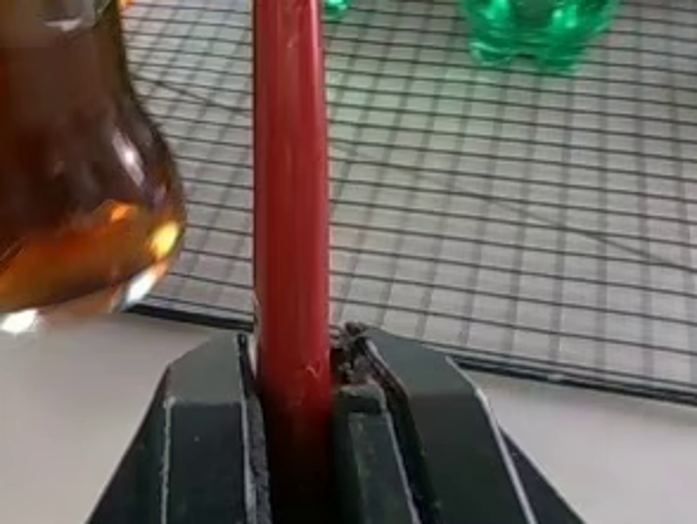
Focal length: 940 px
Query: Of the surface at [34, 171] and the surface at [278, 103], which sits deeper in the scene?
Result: The surface at [34, 171]
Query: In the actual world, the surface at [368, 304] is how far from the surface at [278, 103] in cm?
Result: About 20.0 cm
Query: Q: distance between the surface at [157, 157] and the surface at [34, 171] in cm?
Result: About 2.8 cm
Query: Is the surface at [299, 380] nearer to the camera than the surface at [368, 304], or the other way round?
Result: The surface at [299, 380]
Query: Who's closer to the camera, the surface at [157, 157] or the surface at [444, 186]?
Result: The surface at [157, 157]
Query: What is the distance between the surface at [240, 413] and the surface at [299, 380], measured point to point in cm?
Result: About 0.6 cm
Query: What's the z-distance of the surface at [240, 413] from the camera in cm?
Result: About 7.4 cm
